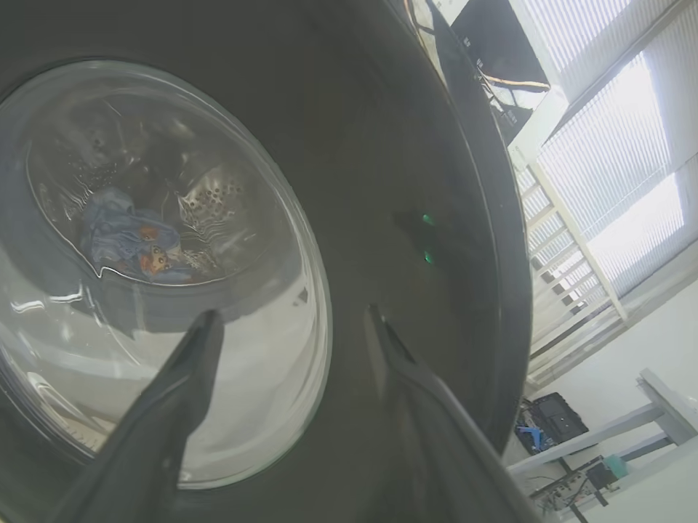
Tell me the distance from the viewpoint to the surface at <547, 224>. Tell me briefly.
1.92m.

Find which of the surface at <542, 229> and the surface at <574, 355> lies farther from the camera. Tell me briefly.
The surface at <574, 355> is the more distant one.

how far away is the surface at <504, 407> from the camera in this shot
Tell me briefly.
Around 0.17m.

Between the surface at <542, 76> and the surface at <574, 355>, what's the distance? Tell me briefly.
My estimate is 2.74m.

Tell me the distance from the camera to the surface at <542, 76>. Tell me briefly.
The camera is 0.40m from the surface at <542, 76>.

Let me know the depth of the surface at <537, 195>. Tell me briefly.
The depth is 1.78m.

